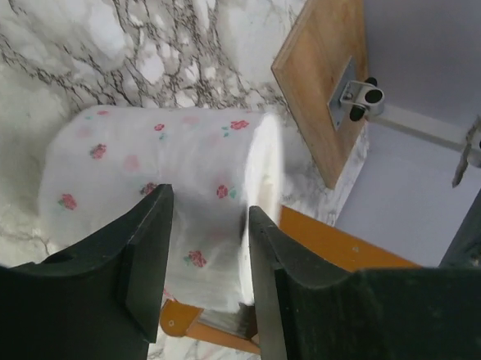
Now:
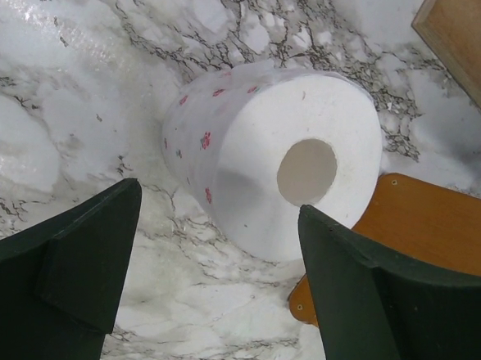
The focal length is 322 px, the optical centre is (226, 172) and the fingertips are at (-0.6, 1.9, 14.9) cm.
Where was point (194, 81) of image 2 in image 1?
[87, 112]
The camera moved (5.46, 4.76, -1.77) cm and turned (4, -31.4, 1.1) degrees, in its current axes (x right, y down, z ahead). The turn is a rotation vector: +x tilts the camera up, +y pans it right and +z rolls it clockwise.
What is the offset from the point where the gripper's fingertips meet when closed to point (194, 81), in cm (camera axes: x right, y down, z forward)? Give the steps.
Same point in image 1: (87, 112)
Lens distortion: small
With the camera's turn undone = (87, 112) rotated by (-4, 31.4, -1.1) degrees = (271, 140)
Parallax in x = 271 - 194 = 77 px
Pixels from centre = 271 - 226 = 45 px
Depth = (focal length × move right - pixels from centre × move ahead) / parallax = (322 × 5.46 - 45 × (-1.77)) / 77 = (1758.12 - (-79.65)) / 77 = 1837.77 / 77 = 23.9 cm
Right of the camera = (x - centre x) × depth / focal length = (194 - 226) × 23.9 / 322 = -2.4 cm
Down from the camera = (y - centre y) × depth / focal length = (81 - 172) × 23.9 / 322 = -6.8 cm
Offset = (right, down, depth) - fingertips = (-2.4, -6.8, 23.9) - (-0.6, 1.9, 14.9) = (-1.8, -8.7, 9.0) cm
Between the fingers? no
